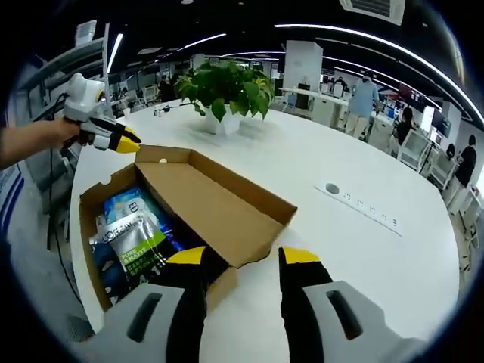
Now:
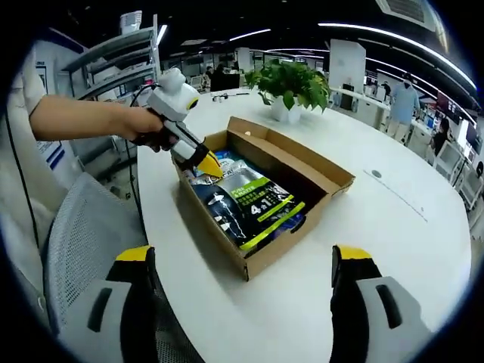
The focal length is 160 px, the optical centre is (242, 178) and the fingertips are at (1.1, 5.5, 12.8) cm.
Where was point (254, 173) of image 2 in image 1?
[150, 228]
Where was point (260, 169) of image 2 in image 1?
[165, 214]
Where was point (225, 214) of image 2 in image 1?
[114, 285]
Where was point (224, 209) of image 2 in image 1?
[113, 279]
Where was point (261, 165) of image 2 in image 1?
[166, 210]
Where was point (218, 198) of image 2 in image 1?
[109, 264]
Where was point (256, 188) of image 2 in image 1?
[148, 251]
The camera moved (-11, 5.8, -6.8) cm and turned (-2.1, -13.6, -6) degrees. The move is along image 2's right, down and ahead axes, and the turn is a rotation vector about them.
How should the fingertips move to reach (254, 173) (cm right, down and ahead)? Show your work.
In image 1: (150, 228)
Lens distortion: too large to triangulate
Estimated depth ≈ 29.4 cm
Right of the camera = (x - centre x) * depth / focal length = (254 - 242) * 29.4 / 160 = 2.2 cm
Down from the camera = (y - centre y) * depth / focal length = (173 - 178) * 29.4 / 160 = -0.9 cm
Offset = (right, down, depth) - fingertips = (2.2, -0.9, 29.4) - (1.1, 5.5, 12.8) = (1.1, -6.4, 16.6) cm
If I closed now, would that point be between the fingertips? no
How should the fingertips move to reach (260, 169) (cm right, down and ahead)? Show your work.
In image 1: (165, 214)
Lens distortion: too large to triangulate
Estimated depth ≈ 32.9 cm
Right of the camera ≈ 3.6 cm
Down from the camera ≈ -2.0 cm
Offset = (right, down, depth) - fingertips = (3.6, -2.0, 32.9) - (1.1, 5.5, 12.8) = (2.5, -7.5, 20.1) cm
If I closed now, would that point be between the fingertips? no
